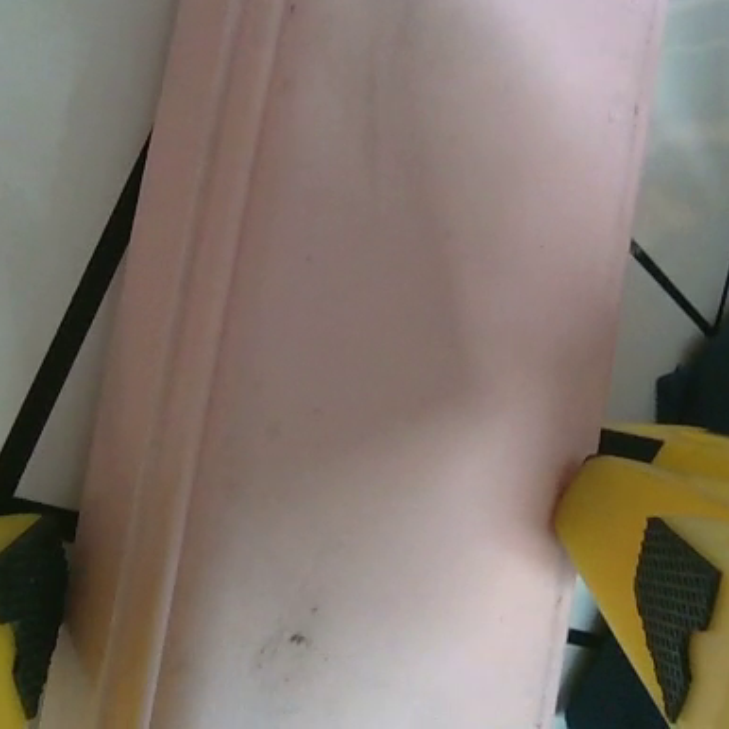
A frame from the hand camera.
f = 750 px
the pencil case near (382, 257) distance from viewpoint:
96 millimeters
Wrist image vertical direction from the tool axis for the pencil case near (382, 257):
Up
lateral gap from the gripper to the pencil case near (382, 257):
4 millimeters to the right
